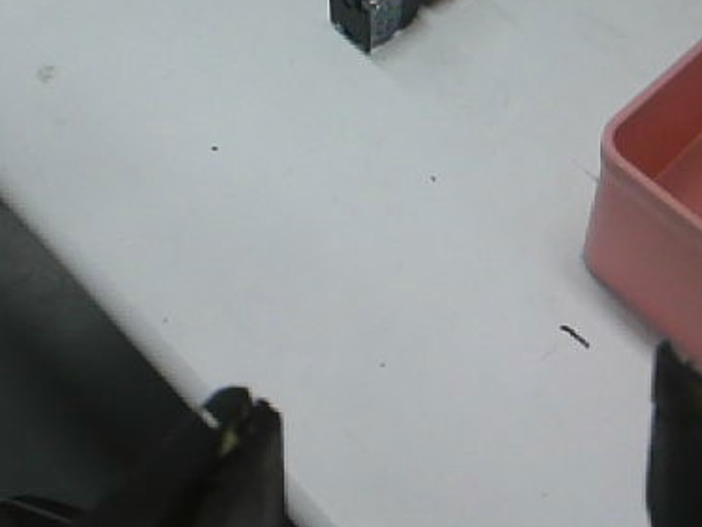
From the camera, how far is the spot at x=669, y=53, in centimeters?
About 47.6 centimeters

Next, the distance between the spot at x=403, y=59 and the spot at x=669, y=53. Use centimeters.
About 14.2 centimeters

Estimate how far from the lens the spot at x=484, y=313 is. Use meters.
About 0.419 meters

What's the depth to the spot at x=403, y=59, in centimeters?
About 47.9 centimeters

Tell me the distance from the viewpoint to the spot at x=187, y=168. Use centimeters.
About 45.3 centimeters

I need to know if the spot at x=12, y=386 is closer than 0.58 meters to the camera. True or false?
False

